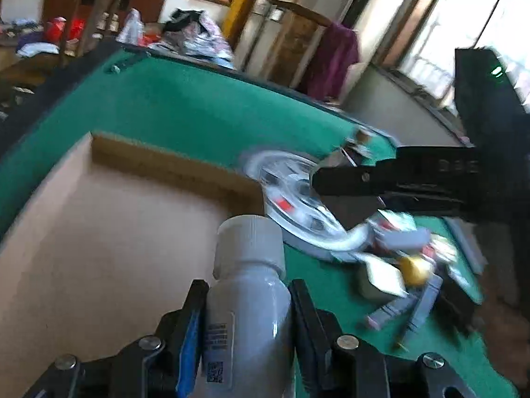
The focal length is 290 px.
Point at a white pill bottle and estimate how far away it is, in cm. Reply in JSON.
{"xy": [247, 319], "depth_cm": 9.2}
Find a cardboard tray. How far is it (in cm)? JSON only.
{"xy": [72, 253], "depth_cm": 20.8}
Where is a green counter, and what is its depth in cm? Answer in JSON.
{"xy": [180, 108], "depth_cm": 45.0}
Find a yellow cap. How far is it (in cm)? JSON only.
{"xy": [404, 272], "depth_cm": 33.1}
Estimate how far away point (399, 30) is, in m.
1.578
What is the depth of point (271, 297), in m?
0.097
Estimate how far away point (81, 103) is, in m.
0.364
